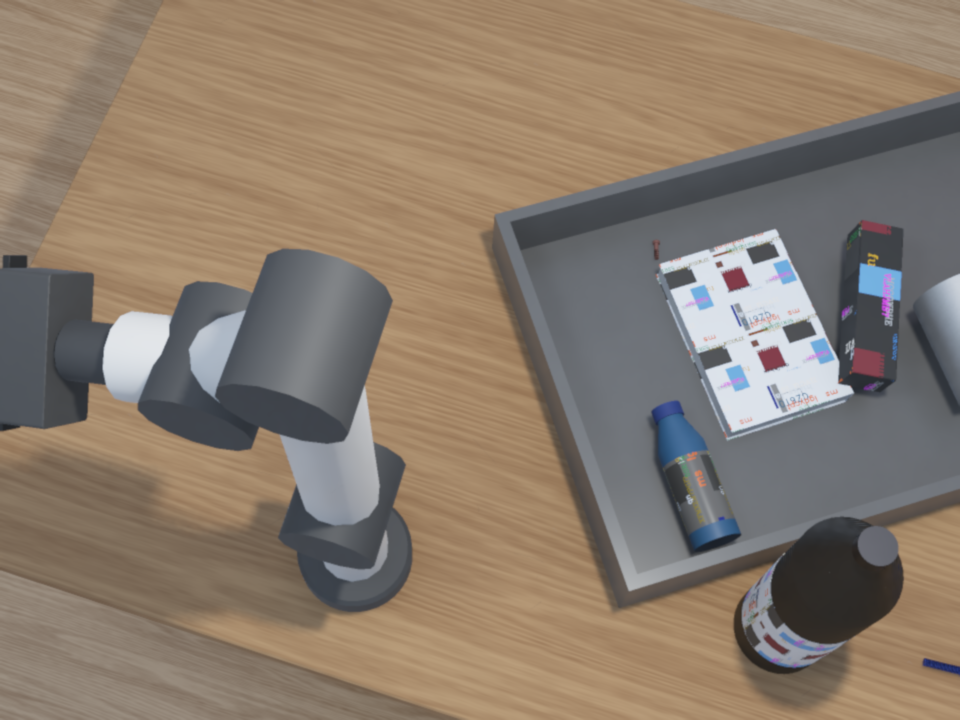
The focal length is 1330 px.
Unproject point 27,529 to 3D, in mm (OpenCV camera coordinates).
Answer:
(-436, 163, 1285)

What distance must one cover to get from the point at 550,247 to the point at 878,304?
0.339 metres

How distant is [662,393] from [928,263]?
32.8cm

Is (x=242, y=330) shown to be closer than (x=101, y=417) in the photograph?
Yes

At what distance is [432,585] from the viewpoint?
1275mm

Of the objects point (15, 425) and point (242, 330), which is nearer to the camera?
point (242, 330)

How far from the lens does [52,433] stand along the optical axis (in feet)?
4.338

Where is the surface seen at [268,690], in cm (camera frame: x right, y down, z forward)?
(-30.2, 47.2, 190.8)

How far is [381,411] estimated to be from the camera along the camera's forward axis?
1.340m

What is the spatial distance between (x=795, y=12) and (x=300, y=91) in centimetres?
122.0

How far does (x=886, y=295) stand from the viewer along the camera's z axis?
133.0 cm

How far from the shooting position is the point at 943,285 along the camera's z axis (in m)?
1.309

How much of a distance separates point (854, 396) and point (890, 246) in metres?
0.156

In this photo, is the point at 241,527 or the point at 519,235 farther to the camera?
the point at 519,235

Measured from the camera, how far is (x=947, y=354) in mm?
1308

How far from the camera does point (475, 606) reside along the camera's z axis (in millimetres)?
1268

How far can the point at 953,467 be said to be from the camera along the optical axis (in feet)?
4.365

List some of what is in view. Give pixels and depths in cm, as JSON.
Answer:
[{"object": "bolt", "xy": [941, 666], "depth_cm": 124.9}, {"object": "box", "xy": [871, 307], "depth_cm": 132.4}]
